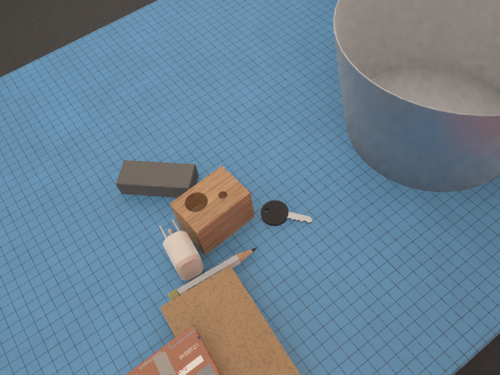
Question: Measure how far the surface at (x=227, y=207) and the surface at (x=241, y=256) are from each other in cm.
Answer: 4.8

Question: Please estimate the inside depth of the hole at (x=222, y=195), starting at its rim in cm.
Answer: 0.8

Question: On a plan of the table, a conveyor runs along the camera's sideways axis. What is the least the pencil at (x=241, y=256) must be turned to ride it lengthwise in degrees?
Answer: 31

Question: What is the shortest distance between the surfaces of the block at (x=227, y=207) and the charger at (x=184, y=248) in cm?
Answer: 0.4

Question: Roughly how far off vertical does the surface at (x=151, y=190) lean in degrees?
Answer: 0

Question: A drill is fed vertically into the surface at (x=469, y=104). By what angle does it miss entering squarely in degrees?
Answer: 0

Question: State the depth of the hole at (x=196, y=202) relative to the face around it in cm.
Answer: 2.0

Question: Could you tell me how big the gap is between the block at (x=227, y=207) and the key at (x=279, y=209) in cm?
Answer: 0.6

